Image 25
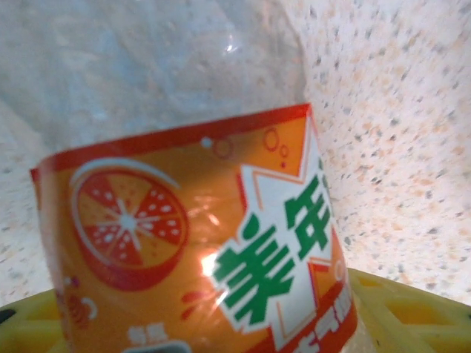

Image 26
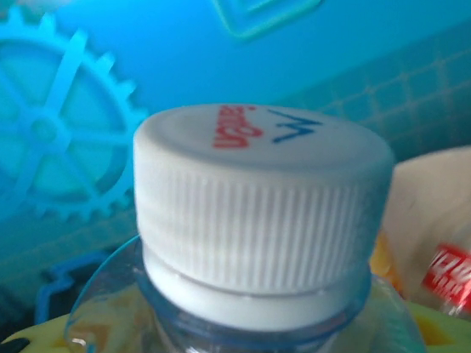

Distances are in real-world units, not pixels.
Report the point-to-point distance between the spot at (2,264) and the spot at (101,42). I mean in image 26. It comes to 17.2 in.
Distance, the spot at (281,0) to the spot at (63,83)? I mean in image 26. ~10.7 in
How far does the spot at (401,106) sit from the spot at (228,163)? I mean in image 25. The distance is about 4.2 in.
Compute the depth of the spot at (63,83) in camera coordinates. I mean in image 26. Approximately 15.9 in.
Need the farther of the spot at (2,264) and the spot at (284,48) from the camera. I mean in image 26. The spot at (2,264) is further.
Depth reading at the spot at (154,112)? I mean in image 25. The camera is 5.3 in from the spot at (154,112).
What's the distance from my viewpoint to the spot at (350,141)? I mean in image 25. 4.9 in from the camera.
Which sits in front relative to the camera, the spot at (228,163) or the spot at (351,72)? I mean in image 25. Should be the spot at (228,163).
